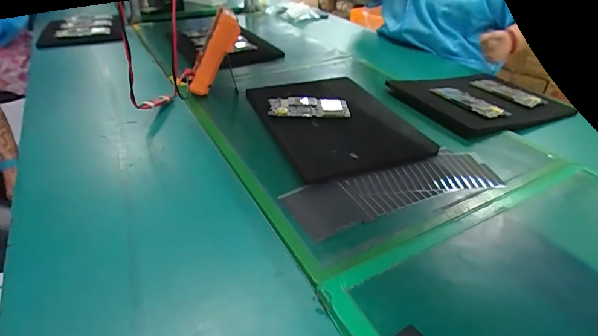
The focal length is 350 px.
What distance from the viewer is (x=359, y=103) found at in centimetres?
68.7

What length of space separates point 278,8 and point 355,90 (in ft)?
1.543

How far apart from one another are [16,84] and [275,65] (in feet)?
2.885

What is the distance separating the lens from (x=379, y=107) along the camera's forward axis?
696 millimetres

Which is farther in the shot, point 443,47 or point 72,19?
point 443,47

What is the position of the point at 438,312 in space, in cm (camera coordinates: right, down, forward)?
(14.0, 14.5, 35.4)

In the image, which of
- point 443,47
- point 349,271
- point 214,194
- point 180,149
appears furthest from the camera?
point 443,47

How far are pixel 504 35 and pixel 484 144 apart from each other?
341 millimetres

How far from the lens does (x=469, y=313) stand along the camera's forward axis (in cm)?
35.8

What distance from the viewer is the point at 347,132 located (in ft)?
1.971

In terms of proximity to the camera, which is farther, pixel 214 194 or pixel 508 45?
pixel 508 45

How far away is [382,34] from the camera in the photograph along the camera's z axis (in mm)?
1032

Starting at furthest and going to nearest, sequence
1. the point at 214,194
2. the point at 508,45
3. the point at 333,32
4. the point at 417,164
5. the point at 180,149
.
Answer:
the point at 333,32 > the point at 508,45 > the point at 214,194 > the point at 180,149 > the point at 417,164

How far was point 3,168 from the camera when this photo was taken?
791 millimetres

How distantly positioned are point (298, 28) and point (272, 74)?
31.4 centimetres

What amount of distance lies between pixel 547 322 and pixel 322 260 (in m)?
0.245

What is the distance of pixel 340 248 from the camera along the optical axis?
42.2 cm

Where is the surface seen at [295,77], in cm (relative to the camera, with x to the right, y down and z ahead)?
(-0.7, -20.2, 78.7)

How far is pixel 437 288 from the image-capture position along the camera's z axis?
374 millimetres

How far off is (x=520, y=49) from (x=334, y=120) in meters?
0.900

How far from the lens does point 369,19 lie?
200.9cm

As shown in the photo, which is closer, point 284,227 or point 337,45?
point 284,227

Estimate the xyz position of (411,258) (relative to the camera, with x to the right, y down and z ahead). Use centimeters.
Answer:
(13.1, 10.5, 41.0)
